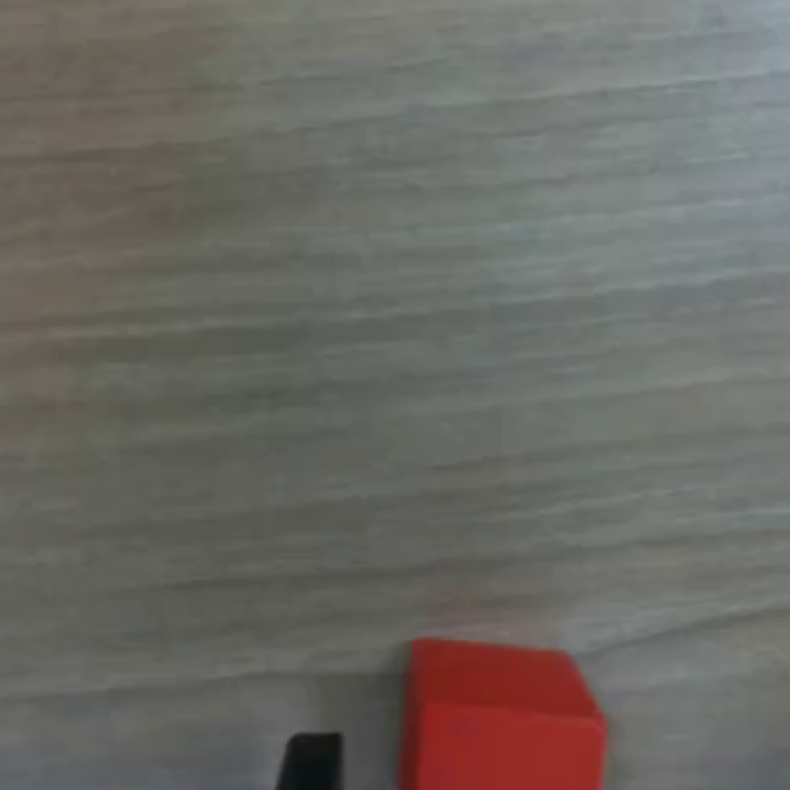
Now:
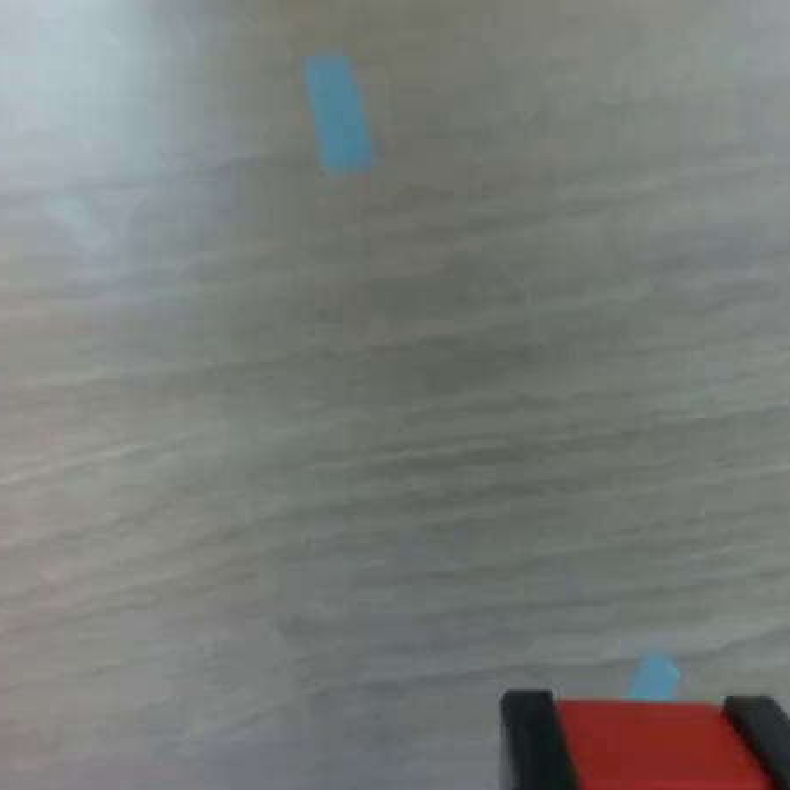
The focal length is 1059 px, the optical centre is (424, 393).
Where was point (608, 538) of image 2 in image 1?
[419, 479]
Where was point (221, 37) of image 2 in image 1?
out of view
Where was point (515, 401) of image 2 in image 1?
[284, 255]
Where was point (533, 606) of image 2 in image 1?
[301, 582]
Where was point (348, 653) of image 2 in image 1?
[5, 650]
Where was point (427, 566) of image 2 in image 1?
[136, 513]
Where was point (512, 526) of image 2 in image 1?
[273, 454]
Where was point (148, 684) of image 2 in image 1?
out of view
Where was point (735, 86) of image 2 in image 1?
out of view
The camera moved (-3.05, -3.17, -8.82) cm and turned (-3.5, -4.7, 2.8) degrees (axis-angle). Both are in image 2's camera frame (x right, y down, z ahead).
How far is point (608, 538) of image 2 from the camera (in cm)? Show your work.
Match in image 1: (419, 479)
Lens distortion: small
Without the rotation = (419, 479) rotated by (3.5, 4.7, -2.8) degrees = (509, 412)
Disparity in y = 412 - 538 = -126 px
Pixels from centre = 412 - 393 = 19 px
Depth = (focal length * move down - pixels from centre * move ahead) / disparity = (1059 * (-3.17) - 19 * (-8.82)) / (-126) = (-3357.03 - (-167.58)) / (-126) = -3189.45 / (-126) = 25.3 cm
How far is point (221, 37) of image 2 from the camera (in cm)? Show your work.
Match in image 1: out of view, so can't triangulate
Depth ~ 23.3 cm
